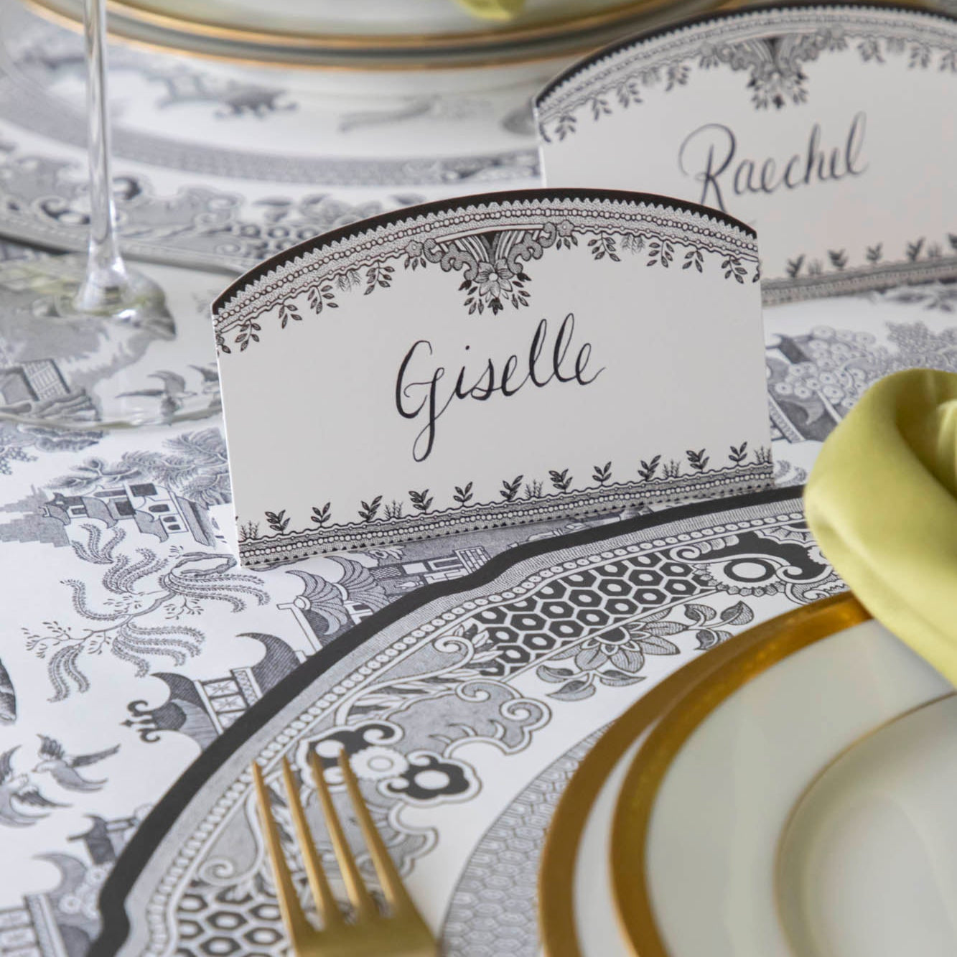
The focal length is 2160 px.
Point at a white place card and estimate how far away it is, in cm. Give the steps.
Location: (493, 370)
Edges: (229, 416), (761, 324)
Apparent size = sqrt((761 - 229)^2 + (416 - 324)^2) = 540 px
Physical size: about 8.8 cm
Depth = focal length * physical size / apparent size = 2160 * 8.8 / 540 = 35.2 cm
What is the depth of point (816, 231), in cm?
43.2
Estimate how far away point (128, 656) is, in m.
0.329
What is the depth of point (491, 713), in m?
0.315
